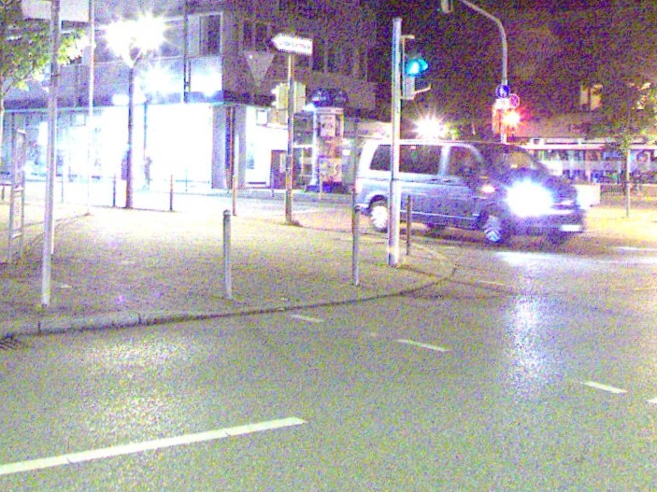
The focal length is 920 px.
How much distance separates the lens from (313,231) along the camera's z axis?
1699 cm

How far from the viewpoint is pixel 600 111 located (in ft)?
167

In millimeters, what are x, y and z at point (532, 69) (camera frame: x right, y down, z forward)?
(10888, -9414, 53394)

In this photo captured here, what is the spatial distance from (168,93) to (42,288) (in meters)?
31.3

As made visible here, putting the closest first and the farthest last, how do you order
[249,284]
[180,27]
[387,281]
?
[249,284], [387,281], [180,27]

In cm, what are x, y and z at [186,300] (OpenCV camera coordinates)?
(-139, 52, 900)

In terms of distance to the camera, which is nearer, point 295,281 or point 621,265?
point 295,281

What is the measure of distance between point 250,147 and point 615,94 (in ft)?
57.9

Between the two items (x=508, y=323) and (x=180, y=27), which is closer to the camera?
(x=508, y=323)

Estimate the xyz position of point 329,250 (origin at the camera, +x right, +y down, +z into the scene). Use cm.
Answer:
(-3, 6, 1405)

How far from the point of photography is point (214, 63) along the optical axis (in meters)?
37.5

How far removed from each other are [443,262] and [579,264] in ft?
6.68

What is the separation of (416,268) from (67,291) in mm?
5237

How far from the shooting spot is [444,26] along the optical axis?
181 feet

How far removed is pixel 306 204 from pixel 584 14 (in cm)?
2748

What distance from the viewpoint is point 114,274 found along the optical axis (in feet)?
34.2

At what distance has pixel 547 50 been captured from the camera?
56.8 metres

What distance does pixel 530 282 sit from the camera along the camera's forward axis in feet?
39.4

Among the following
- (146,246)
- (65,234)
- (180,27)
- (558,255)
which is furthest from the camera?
(180,27)

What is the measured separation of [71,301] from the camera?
8.16 metres

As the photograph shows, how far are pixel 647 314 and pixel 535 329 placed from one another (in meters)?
1.78

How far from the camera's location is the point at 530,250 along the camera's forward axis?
636 inches

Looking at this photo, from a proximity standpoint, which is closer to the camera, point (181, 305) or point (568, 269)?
point (181, 305)
